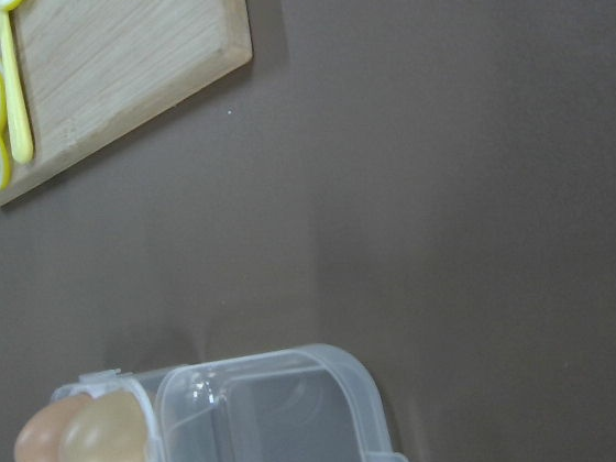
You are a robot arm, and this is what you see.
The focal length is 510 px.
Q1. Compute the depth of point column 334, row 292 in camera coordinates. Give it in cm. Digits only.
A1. 19.5

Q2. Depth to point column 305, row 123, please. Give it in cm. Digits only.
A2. 20.2

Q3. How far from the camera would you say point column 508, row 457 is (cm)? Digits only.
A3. 15.3

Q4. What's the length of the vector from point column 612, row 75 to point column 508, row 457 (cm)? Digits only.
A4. 11.3

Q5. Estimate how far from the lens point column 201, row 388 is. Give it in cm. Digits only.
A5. 22.3

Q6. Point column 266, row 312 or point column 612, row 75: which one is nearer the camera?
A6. point column 612, row 75

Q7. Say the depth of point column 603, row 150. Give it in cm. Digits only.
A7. 13.3

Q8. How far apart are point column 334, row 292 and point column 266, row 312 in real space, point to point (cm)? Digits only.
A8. 4.0

